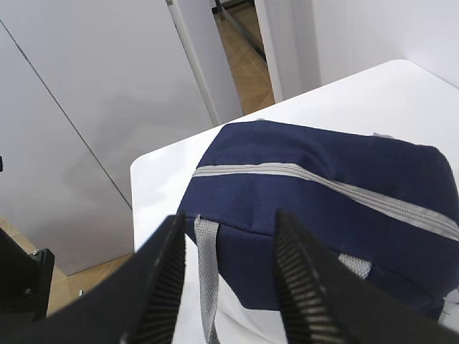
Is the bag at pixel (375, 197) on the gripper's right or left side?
Right

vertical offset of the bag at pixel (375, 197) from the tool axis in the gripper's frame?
Down: 0.060 meters

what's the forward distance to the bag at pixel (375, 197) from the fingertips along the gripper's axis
0.121 meters

